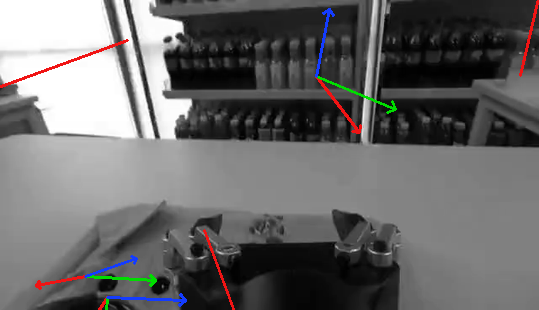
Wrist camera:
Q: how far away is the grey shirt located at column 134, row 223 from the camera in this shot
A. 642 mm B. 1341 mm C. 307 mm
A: C
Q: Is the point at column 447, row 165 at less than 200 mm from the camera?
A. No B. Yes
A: A
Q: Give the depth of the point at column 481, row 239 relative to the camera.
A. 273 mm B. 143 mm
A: A
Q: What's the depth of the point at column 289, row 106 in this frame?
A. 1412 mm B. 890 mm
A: A
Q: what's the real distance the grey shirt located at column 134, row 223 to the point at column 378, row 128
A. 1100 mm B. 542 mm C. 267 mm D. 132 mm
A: A
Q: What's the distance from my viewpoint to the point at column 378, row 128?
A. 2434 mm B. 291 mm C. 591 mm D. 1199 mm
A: D
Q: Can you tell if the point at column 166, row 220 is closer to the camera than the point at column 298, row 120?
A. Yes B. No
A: A
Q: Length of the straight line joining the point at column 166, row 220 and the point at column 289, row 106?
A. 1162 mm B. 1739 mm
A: A
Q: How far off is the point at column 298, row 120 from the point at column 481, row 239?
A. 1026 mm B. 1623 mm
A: A
